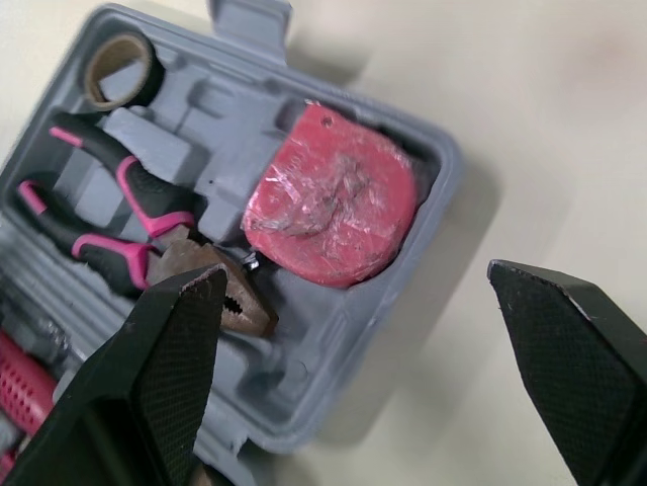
**Which lies at the greater depth: the pliers at (139, 189) or the spot at (17, 197)? Reply in plain English.**
The spot at (17, 197), by depth.

**Pick the nearer of the tape measure at (332, 194) and the tape roll at (116, 70). Reply in plain English.**
The tape measure.

**If I'm looking through this camera, how far away is the tool case at (324, 375) in mm? Reply in plain English.**
About 125 mm.

**Depth to the spot at (183, 316), please. Use mm. Reply in plain English.**
Around 73 mm.

**Which of the spot at (122, 274) or the spot at (423, 292) is the shorter distance from the camera? Reply in plain English.**
The spot at (423, 292) is nearer.

**Quick one: the spot at (544, 112) nearer the lens than the spot at (45, 99)?**
yes

